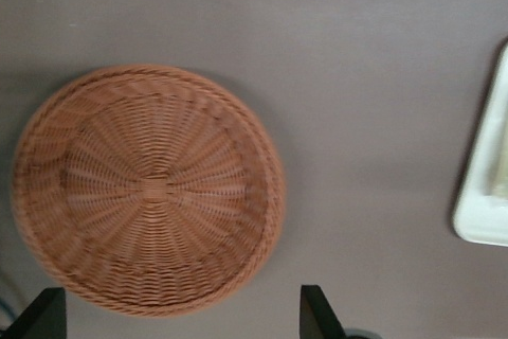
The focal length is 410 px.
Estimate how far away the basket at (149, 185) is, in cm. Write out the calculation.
Real span ≈ 29.2 cm
Opposite edges: (11, 179), (284, 202)
Span in the image = √((284 − 11)² + (202 − 179)²) = 274 px
Depth = focal length × real span ÷ span in the image = 410 × 29.2 ÷ 274 = 43.7 cm
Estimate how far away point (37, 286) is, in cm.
52.2
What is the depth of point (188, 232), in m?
0.49
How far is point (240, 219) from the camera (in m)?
0.48
